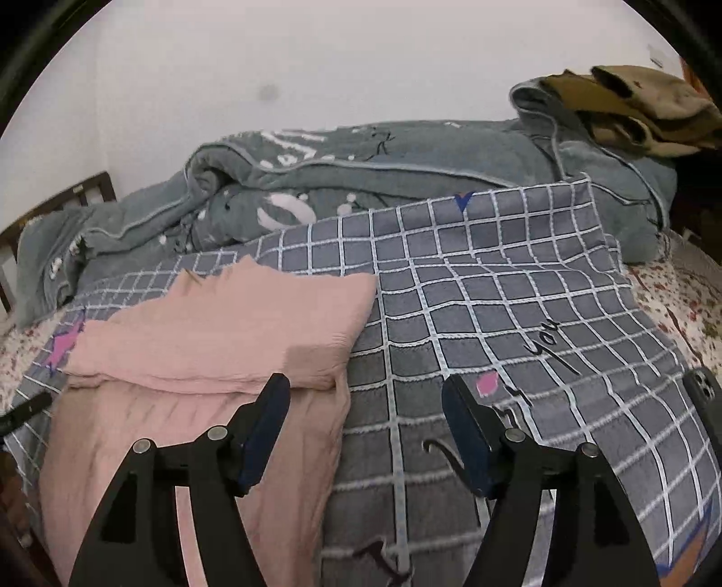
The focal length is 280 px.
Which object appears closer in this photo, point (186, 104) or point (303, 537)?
point (303, 537)

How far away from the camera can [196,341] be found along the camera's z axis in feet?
0.765

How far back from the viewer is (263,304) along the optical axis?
0.278m

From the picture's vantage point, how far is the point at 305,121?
63.4cm

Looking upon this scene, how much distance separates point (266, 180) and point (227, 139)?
0.448 feet

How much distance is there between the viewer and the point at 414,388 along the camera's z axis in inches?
7.10

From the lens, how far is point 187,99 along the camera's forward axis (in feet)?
1.884

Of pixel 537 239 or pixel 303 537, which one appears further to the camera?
pixel 537 239

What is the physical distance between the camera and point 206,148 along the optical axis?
0.378 metres

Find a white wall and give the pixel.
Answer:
(361, 59)

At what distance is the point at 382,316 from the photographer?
25.5cm

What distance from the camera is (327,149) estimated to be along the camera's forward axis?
43.8 cm

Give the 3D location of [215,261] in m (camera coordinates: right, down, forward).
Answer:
(-0.240, -0.072, 0.393)

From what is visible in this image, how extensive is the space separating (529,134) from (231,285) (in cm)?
53.9

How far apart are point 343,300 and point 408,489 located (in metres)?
0.184

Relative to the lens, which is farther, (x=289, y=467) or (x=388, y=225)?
(x=388, y=225)

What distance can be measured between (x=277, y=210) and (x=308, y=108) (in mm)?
453

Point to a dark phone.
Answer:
[704, 390]

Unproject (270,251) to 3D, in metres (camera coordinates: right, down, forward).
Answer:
(-0.134, -0.077, 0.364)
